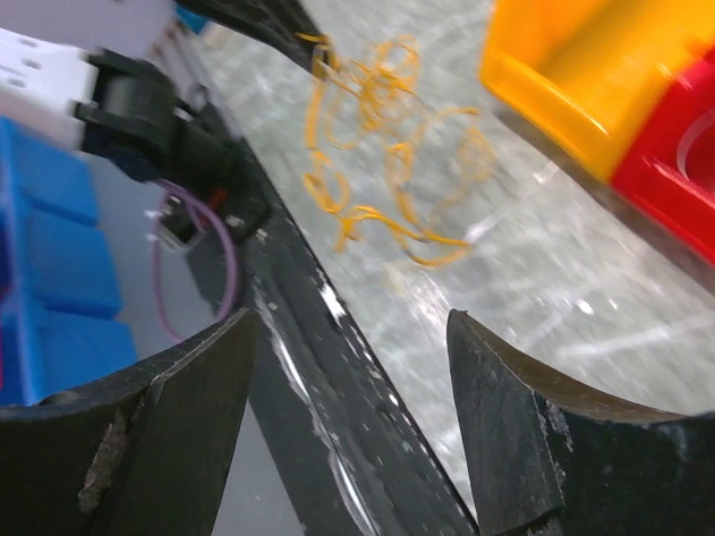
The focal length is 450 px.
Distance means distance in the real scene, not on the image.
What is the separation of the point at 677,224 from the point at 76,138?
1.388ft

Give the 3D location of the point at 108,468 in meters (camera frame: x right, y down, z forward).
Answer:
(-0.037, 0.030, 0.066)

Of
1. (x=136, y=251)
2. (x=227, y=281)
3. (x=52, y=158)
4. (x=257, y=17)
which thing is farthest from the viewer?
(x=52, y=158)

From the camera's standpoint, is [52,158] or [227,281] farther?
[52,158]

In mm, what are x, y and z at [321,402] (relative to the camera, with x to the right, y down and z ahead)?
(-28, 105, 347)

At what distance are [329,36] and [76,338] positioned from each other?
1.286 feet

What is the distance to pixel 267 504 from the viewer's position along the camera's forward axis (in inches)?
13.69

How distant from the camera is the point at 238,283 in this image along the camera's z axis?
16.42 inches

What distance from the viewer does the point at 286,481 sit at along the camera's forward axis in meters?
0.344

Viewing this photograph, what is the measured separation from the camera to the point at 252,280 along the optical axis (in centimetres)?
41.7

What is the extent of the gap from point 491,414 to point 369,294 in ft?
0.839

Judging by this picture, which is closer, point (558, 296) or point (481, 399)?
point (481, 399)

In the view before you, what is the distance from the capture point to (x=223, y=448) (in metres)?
0.117

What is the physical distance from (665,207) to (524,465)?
0.686 ft

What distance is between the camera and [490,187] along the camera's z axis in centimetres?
31.8

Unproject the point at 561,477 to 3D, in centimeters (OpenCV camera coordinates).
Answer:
(2.8, 2.9, 6.1)

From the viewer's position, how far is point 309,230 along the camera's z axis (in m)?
0.401

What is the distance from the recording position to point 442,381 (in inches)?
11.90

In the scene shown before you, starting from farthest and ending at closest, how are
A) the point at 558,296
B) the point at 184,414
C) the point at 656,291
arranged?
the point at 558,296, the point at 656,291, the point at 184,414

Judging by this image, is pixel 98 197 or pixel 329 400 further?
pixel 98 197

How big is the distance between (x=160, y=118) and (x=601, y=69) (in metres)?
0.341

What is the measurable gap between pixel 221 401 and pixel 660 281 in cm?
24.8

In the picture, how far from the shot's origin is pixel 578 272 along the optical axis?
27.3 cm
